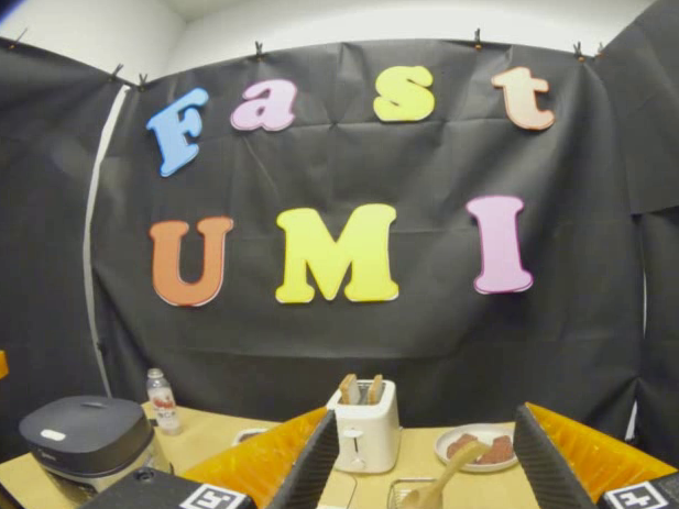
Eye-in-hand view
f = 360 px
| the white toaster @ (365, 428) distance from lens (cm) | 57.3 |
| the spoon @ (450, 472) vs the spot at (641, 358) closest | spoon @ (450, 472) |
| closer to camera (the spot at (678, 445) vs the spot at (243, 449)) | spot at (243, 449) |
